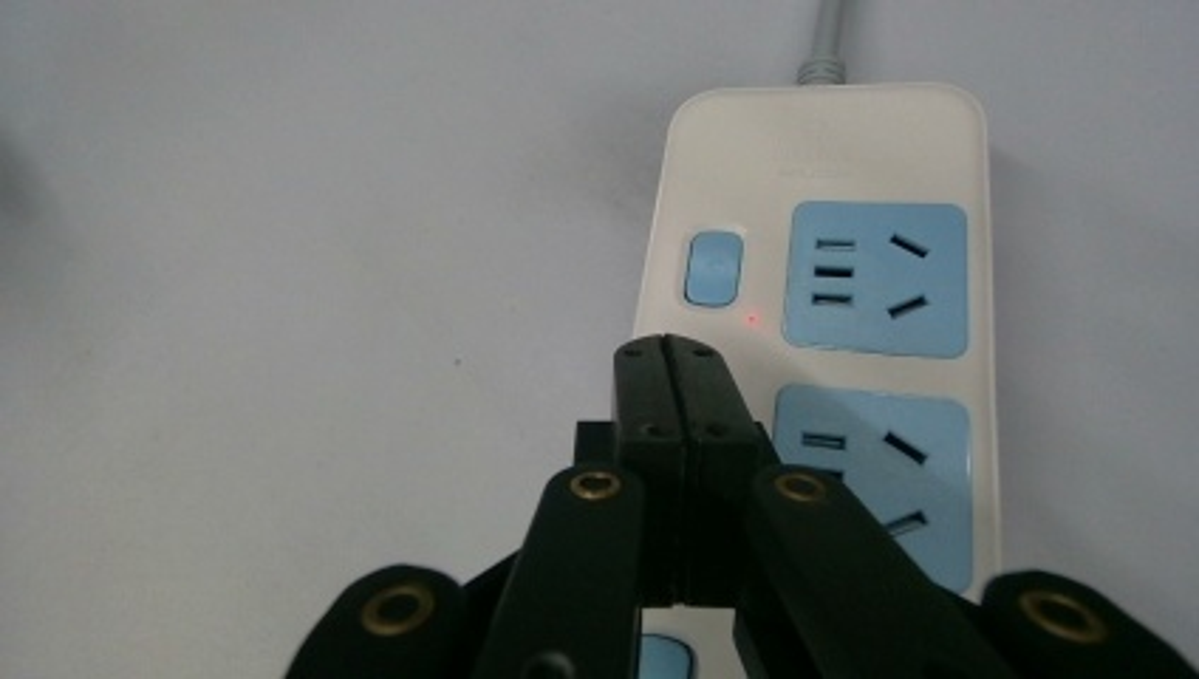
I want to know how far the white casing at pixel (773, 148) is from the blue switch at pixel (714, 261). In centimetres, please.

3.2

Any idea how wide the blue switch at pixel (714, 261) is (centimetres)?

1.2

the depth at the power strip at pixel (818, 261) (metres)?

0.129

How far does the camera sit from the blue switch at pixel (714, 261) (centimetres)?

13.5

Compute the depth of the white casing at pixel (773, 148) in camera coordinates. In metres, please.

0.142

